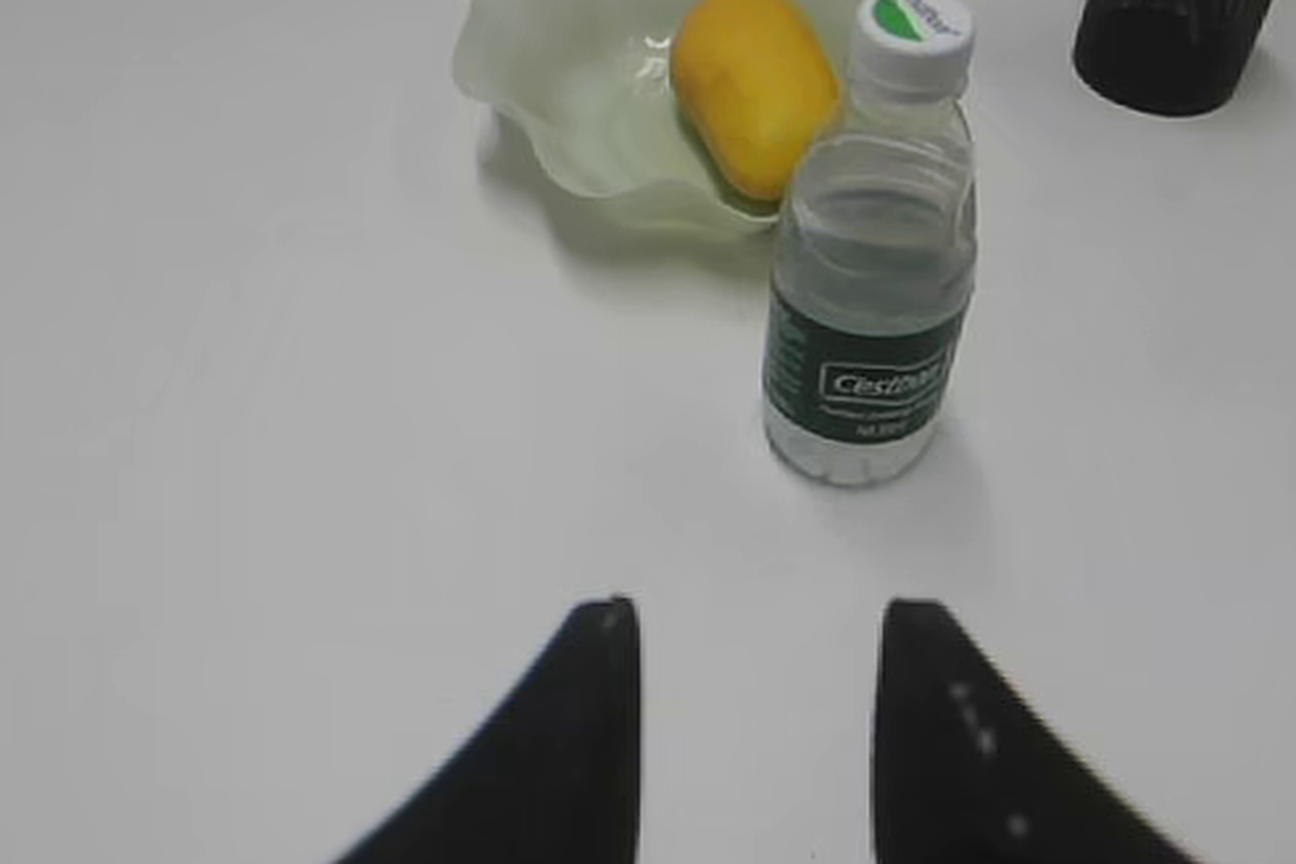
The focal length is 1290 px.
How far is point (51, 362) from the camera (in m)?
0.456
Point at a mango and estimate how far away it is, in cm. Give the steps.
Position in the image: (754, 80)
Edges: (696, 128), (820, 48)
Span in pixels = √((820 - 696)² + (128 - 48)²) = 148 px
Actual span ≈ 6.0 cm
Distance = focal length × actual span / span in pixels = 1290 × 6.0 / 148 = 52.3 cm
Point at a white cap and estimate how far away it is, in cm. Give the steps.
Position in the image: (912, 46)
Edges: (852, 43), (973, 43)
Span in pixels = 973 - 852 = 121 px
Actual span ≈ 3.0 cm
Distance = focal length × actual span / span in pixels = 1290 × 3.0 / 121 = 32.0 cm
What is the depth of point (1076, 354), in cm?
48.9
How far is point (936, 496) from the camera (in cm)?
43.9
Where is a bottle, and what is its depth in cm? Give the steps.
Position in the image: (875, 248)
Edges: (780, 225), (974, 245)
Span in pixels = √((974 - 780)² + (245 - 225)²) = 195 px
Actual span ≈ 5.6 cm
Distance = focal length × actual span / span in pixels = 1290 × 5.6 / 195 = 37.0 cm
